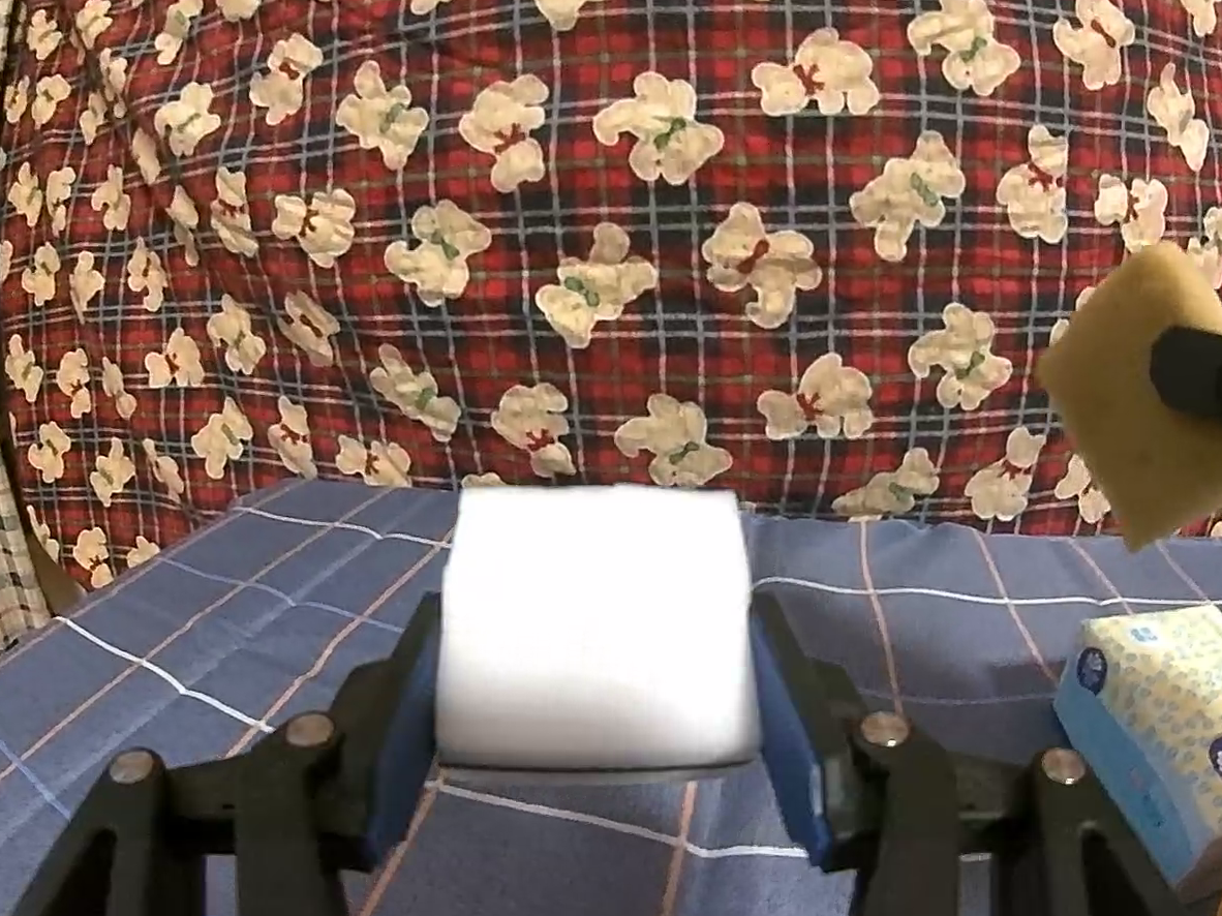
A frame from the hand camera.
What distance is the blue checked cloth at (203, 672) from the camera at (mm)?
252 mm
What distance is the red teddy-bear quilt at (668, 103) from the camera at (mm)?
338 mm
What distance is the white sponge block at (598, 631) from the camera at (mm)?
103 mm
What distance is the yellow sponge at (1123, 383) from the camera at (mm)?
116 mm
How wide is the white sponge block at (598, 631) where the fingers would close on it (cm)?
5.3 cm
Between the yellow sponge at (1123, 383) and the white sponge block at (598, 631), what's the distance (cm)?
13.9 cm
